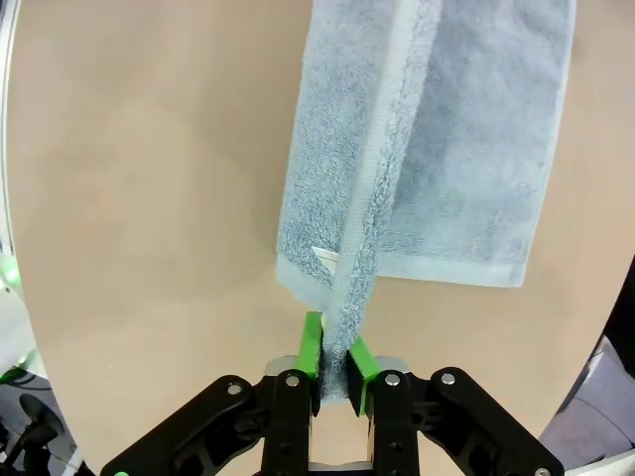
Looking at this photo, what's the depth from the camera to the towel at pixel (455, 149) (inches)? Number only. 8.9
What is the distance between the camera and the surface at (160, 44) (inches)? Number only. 7.9
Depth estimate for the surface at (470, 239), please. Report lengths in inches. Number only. 9.8
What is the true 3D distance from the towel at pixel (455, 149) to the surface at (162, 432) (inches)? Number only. 9.0
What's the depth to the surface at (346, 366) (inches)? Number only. 5.2
